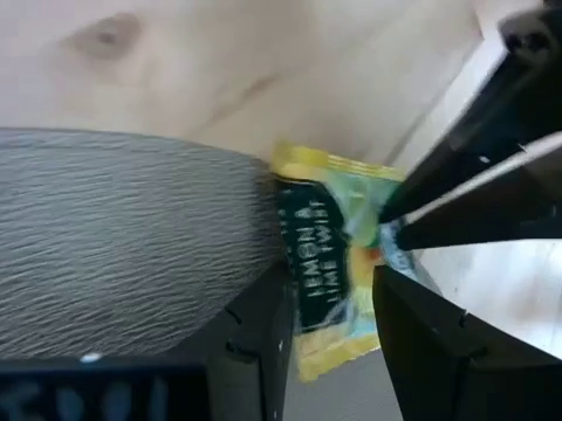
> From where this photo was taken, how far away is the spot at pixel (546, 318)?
11.0in
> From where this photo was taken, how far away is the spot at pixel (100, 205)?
3.3in
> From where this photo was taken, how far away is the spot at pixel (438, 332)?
2.6in
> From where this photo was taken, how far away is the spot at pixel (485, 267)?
8.3in
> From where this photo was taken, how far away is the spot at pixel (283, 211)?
4.3in
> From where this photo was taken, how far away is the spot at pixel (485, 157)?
4.4in
